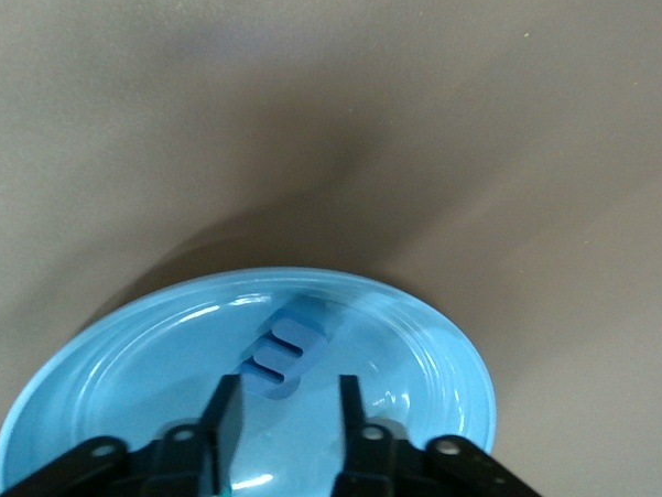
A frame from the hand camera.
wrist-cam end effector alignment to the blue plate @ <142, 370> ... left: 58 mm and up: 10 mm
